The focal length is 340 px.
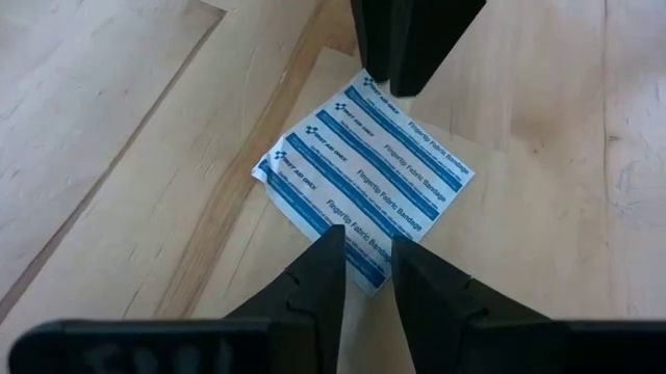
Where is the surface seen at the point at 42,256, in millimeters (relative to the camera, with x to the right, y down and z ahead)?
(-84, 19, 95)

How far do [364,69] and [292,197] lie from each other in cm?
6.6

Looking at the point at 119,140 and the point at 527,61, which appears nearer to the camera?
the point at 119,140

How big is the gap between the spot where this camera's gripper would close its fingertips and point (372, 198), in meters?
0.019

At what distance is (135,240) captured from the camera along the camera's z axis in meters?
0.101

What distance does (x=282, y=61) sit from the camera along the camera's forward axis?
0.449 feet

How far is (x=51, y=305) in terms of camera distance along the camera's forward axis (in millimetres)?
91

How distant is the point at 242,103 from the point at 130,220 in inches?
2.19

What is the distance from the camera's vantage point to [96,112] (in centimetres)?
11.5

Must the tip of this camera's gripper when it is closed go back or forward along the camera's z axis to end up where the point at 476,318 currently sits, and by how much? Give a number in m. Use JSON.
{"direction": "back", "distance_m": 0.051}

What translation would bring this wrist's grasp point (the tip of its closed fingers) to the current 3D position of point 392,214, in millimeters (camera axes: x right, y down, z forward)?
(10, -10, 9)

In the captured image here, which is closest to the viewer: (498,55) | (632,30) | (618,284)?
(618,284)

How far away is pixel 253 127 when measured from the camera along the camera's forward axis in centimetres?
12.3

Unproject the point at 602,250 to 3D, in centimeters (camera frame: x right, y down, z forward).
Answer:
(10.1, 2.3, 12.7)

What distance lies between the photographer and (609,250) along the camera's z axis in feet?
0.418

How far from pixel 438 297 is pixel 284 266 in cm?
5.2

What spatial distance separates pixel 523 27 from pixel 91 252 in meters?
0.211

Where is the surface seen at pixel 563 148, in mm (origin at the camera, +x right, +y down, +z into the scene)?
(98, -18, 144)

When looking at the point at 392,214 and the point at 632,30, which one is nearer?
the point at 392,214

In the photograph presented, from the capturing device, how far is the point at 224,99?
12.5cm

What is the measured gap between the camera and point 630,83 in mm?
168

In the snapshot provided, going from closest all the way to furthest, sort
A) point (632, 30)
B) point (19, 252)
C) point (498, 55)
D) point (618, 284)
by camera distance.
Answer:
1. point (19, 252)
2. point (618, 284)
3. point (498, 55)
4. point (632, 30)

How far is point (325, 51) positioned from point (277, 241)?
0.084 metres

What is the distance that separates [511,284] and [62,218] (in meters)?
0.145

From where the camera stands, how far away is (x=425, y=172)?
0.127 metres

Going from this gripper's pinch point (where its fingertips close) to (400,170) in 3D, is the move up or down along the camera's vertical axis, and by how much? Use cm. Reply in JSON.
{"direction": "up", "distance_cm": 2.6}
